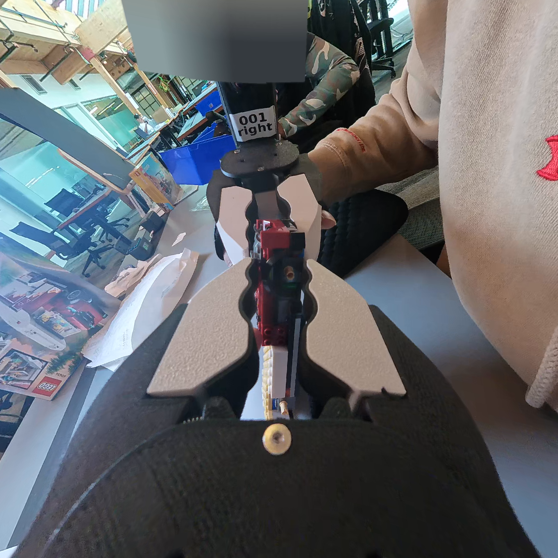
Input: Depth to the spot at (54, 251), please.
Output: Close to 330.6 centimeters.
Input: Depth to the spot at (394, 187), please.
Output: Close to 141.6 centimeters.
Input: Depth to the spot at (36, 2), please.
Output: Close to 420.7 centimeters.
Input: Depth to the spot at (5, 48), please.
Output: Close to 412.7 centimeters.
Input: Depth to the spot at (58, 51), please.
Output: Close to 494.3 centimeters.
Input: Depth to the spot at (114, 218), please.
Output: Close to 474.8 centimeters.
